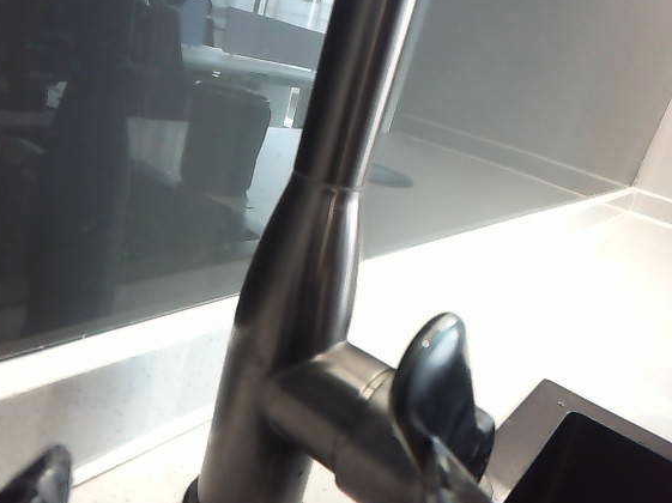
Q: The faucet, relative to the gripper: left side or right side? Reply in plain English.
A: Easy: right.
Q: From the camera, how far is the faucet? Reply in plain English.
A: That's 17.3 centimeters.
